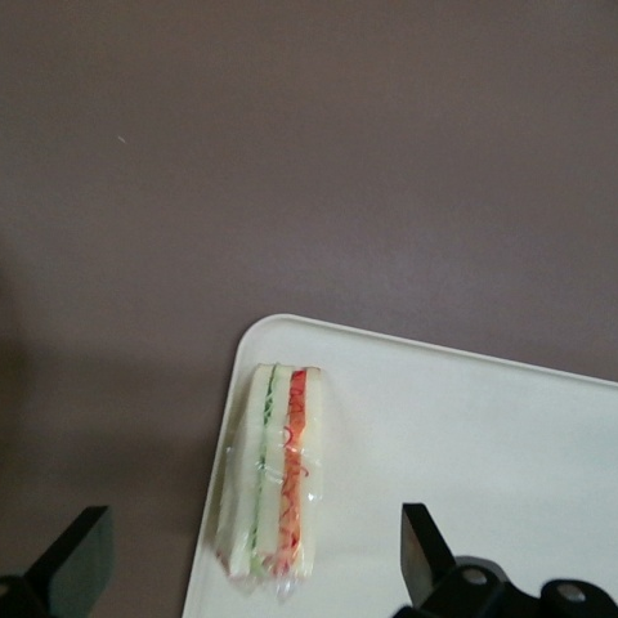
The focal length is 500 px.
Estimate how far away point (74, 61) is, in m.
0.360
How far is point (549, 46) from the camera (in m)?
0.414
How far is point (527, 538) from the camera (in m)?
0.402
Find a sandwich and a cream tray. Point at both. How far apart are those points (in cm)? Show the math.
Sandwich: at (274, 470), depth ≈ 31.7 cm
Cream tray: at (493, 451), depth ≈ 39.9 cm
Gap in the image plane ≈ 16.7 cm
Depth gap = 39.9 − 31.7 = 8.2 cm
Total distance = √(gap in the image plane² + depth gap²) = √(16.7² + 8.2²) = 18.6 cm
